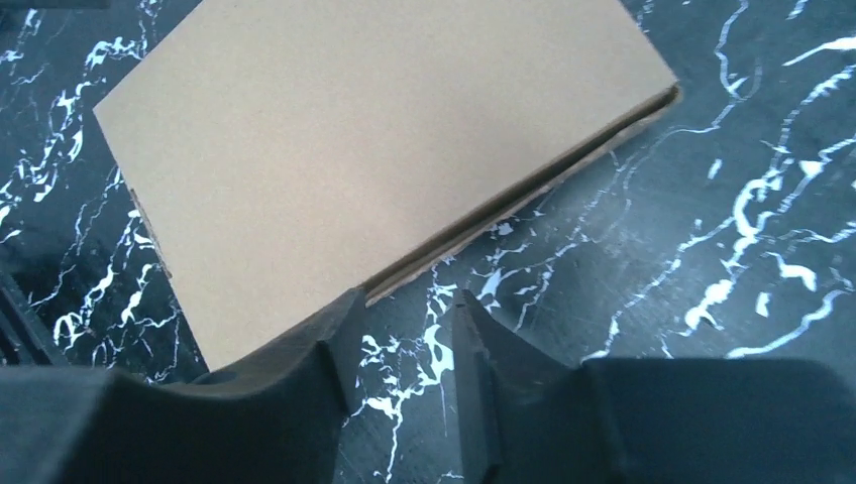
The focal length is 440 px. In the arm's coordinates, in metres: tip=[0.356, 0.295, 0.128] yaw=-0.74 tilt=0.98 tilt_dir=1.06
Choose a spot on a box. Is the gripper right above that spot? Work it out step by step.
Box: at (334, 130)
Going straight down, the gripper lands at: (475, 288)
Offset right in the image ≈ -0.053 m
Offset up in the image ≈ 0.077 m
Image right, in the arm's axes = (cos(yaw), sin(yaw)) = (cos(-0.74), sin(-0.74)) = (0.738, -0.674)
Image up, in the arm's axes = (-sin(yaw), cos(yaw)) = (0.674, 0.738)
Move = offset right × image right + offset up × image up = -0.053 × (0.738, -0.674) + 0.077 × (0.674, 0.738) = (0.013, 0.093) m
Target = tip + move = (0.356, 0.295) + (0.013, 0.093) = (0.369, 0.388) m
Length of the move = √(0.013² + 0.093²) = 0.094 m
Lined up (within 0.02 m)? 0.094 ≥ 0.02, so no
